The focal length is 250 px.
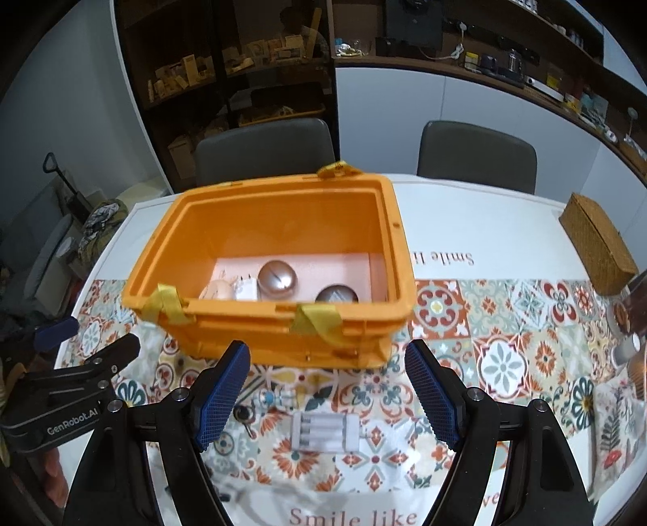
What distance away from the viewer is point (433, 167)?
518mm

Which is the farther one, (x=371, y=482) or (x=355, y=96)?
(x=355, y=96)

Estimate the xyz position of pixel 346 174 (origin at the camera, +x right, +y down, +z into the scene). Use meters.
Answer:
(0.024, -0.128, 0.287)

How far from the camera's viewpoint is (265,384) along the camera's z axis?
28.8cm

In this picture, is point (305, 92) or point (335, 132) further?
point (305, 92)

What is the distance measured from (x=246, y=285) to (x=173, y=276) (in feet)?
0.34

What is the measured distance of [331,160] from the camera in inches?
22.90

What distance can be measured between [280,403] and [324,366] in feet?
0.23

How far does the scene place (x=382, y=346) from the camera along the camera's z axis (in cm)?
27.8

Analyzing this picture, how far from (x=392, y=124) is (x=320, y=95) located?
1.651 ft

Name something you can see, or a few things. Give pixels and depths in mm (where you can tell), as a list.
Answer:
- cluttered wooden counter [524,91]
- tiled cloth [501,356]: 278 mm
- white table [464,211]: 459 mm
- wicker box [599,248]
- battery pack [325,432]: 243 mm
- orange bin [283,331]: 204 mm

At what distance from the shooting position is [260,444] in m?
0.24

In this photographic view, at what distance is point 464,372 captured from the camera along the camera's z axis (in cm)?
27.6

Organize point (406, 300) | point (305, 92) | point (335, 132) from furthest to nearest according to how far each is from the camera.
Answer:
point (305, 92) > point (335, 132) > point (406, 300)

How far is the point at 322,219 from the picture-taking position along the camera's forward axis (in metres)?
0.33

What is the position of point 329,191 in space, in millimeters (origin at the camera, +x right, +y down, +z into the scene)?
(3, -107, 294)

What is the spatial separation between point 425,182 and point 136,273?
576 mm

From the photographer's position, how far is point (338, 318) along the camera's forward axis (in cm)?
17.3
